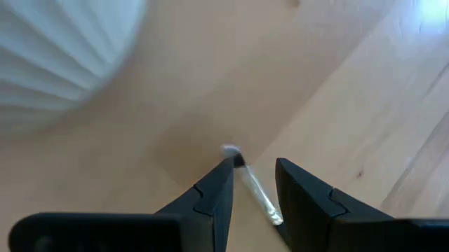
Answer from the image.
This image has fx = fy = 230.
> Estimate the straight-line distance from the gripper tips to the silver metal sleeve.
(A) 1.1in (B) 2.0in
(A)
